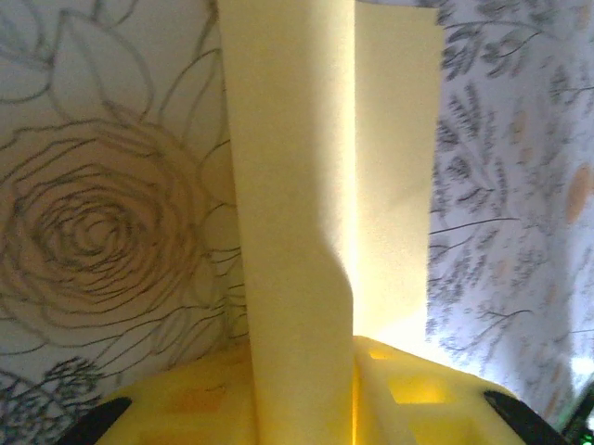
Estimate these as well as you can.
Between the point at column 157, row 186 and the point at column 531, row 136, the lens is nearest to the point at column 157, row 186.
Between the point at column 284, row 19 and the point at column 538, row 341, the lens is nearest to the point at column 284, row 19.
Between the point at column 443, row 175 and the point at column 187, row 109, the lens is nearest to the point at column 187, row 109.
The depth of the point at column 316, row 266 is 7 cm.
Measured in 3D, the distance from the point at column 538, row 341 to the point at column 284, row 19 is 27 cm.
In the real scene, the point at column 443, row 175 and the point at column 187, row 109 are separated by 9 cm, point to point.
